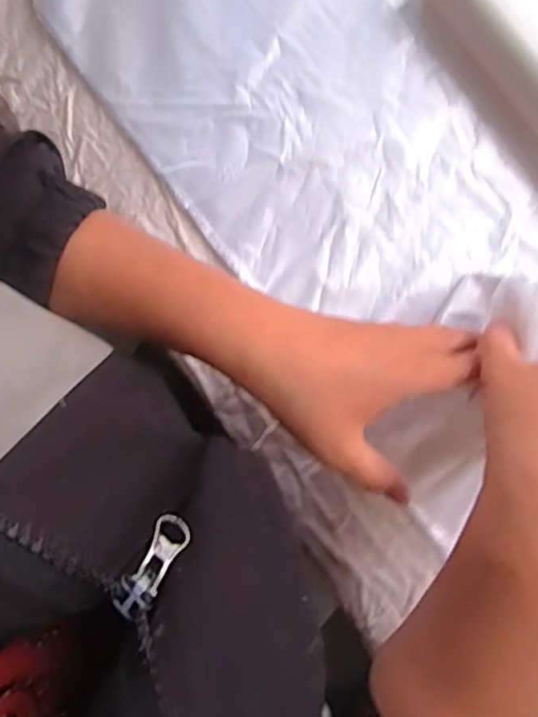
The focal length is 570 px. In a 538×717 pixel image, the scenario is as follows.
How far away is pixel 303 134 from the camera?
14.78 inches

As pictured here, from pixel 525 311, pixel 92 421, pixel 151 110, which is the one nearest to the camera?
pixel 92 421

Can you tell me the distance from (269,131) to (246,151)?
0.022 metres

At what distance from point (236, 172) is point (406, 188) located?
0.118 meters

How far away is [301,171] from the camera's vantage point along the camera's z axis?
377 mm

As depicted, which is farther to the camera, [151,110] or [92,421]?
[151,110]

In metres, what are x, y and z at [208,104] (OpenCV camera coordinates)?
(-0.043, -0.183, 0.372)

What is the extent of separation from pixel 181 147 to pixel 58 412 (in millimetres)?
211

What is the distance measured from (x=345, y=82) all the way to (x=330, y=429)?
24.3cm

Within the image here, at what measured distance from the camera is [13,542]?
0.534ft

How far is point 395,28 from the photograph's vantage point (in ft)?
1.216

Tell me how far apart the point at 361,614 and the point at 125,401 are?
215mm

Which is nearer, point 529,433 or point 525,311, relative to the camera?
point 529,433

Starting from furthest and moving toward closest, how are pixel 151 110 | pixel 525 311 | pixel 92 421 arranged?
1. pixel 151 110
2. pixel 525 311
3. pixel 92 421

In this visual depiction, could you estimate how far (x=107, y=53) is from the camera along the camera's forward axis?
37.0cm

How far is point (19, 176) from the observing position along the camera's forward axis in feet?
0.849

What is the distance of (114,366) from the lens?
0.280 m

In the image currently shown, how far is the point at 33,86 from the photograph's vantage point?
379 mm

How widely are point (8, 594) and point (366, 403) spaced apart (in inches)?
6.89

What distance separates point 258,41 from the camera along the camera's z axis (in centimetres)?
36.9

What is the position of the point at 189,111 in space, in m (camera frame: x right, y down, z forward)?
(-0.056, -0.177, 0.371)

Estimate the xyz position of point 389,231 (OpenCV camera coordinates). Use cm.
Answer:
(8.2, -9.3, 38.2)
